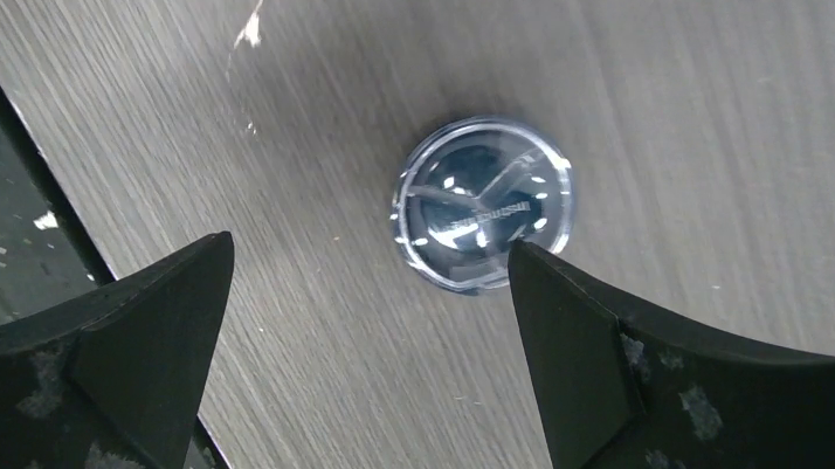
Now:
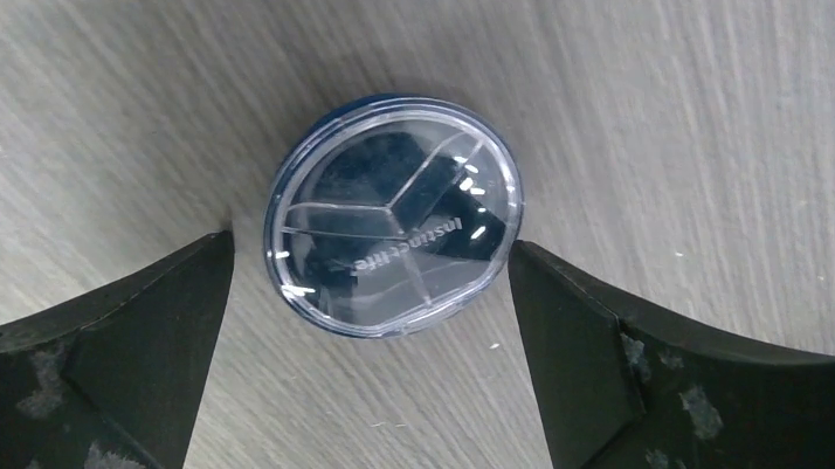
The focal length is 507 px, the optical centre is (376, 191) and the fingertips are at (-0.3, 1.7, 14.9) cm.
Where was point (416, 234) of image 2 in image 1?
[496, 210]
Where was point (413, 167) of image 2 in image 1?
[496, 172]
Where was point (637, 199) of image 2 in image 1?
[681, 234]
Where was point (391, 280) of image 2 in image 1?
[476, 245]
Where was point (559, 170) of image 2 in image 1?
[619, 200]
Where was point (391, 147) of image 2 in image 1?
[483, 156]
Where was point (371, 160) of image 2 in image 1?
[468, 163]
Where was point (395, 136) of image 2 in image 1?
[487, 148]
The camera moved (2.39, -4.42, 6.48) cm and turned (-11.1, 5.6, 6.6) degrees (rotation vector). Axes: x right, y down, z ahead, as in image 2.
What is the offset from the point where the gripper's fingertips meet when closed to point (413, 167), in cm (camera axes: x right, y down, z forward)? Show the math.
Same point in image 1: (496, 172)
Lens distortion: small
With the camera's turn undone = (496, 172) rotated by (11.1, -5.6, -6.6) degrees = (439, 62)
Parallax in y = 62 − 167 = -105 px
Pixels from centre = 62 − 191 = -129 px
Depth = (focal length × move down − pixels from centre × move ahead) ÷ parallax = (507 × (-4.42) − (-129) × 6.48) ÷ (-105) = (-2240.94 − (-835.92)) ÷ (-105) = -1405.02 ÷ (-105) = 13.4 cm
Right of the camera = (x − centre x) × depth ÷ focal length = (413 − 376) × 13.4 ÷ 507 = 1.0 cm
Down from the camera = (y − centre y) × depth ÷ focal length = (167 − 191) × 13.4 ÷ 507 = -0.6 cm
From the fingertips = (right, down, depth) − fingertips = (1.0, -0.6, 13.4) − (-0.3, 1.7, 14.9) = (1.3, -2.3, -1.5) cm
Between the fingers? no
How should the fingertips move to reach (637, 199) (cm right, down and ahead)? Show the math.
Same point in image 1: (681, 234)
Lens distortion: small
With the camera's turn undone = (681, 234) rotated by (11.1, -5.6, -6.6) degrees = (617, 105)
Parallax in y = 105 − 199 = -94 px
Pixels from centre = 105 − 191 = -86 px
Depth = (focal length × move down − pixels from centre × move ahead) ÷ parallax = (507 × (-4.42) − (-86) × 6.48) ÷ (-94) = (-2240.94 − (-557.28)) ÷ (-94) = -1683.66 ÷ (-94) = 17.9 cm
Right of the camera = (x − centre x) × depth ÷ focal length = (637 − 376) × 17.9 ÷ 507 = 9.2 cm
Down from the camera = (y − centre y) × depth ÷ focal length = (199 − 191) × 17.9 ÷ 507 = 0.3 cm
From the fingertips = (right, down, depth) − fingertips = (9.2, 0.3, 17.9) − (-0.3, 1.7, 14.9) = (9.5, -1.4, 3.0) cm
Between the fingers? no
